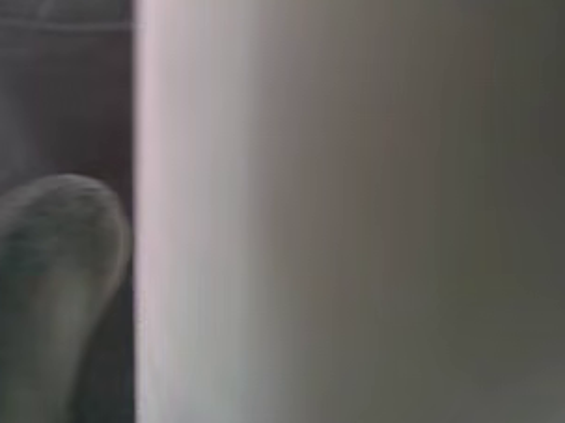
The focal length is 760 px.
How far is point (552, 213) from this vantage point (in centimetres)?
6.9

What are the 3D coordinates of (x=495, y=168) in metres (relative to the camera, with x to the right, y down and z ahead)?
(0.017, -0.004, 0.063)

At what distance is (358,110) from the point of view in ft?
0.200

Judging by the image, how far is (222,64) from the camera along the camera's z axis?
59 mm

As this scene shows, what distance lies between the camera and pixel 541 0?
0.050 meters

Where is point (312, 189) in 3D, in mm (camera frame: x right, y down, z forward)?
(3, -2, 69)

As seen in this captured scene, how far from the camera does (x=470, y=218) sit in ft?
0.232

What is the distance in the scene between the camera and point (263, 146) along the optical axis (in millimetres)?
65

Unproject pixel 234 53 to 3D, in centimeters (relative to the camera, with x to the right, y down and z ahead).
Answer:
(-0.4, -1.3, 5.8)

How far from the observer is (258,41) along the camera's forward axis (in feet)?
0.189

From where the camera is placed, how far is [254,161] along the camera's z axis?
0.219 ft

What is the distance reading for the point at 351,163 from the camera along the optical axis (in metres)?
0.066
